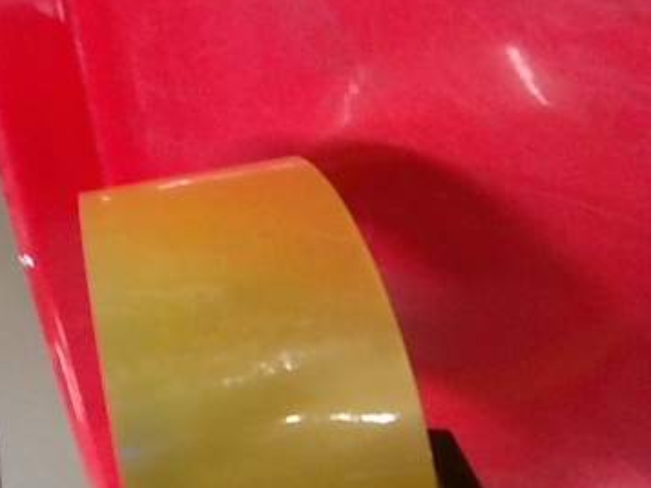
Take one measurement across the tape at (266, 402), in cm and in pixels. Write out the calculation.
Real span ~ 4.9 cm
Opposite edges: (113, 428), (410, 378)
Span in the image = sqrt((410 - 113)**2 + (428 - 378)**2) = 301 px
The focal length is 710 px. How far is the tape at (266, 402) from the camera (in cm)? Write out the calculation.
Depth = focal length * real span / span in the image = 710 * 4.9 / 301 = 11.6 cm
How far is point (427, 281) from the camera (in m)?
0.174
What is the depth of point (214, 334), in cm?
11.9
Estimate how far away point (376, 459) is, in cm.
11.5
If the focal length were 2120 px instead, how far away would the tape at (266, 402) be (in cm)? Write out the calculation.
Depth = focal length * real span / span in the image = 2120 * 4.9 / 301 = 34.5 cm
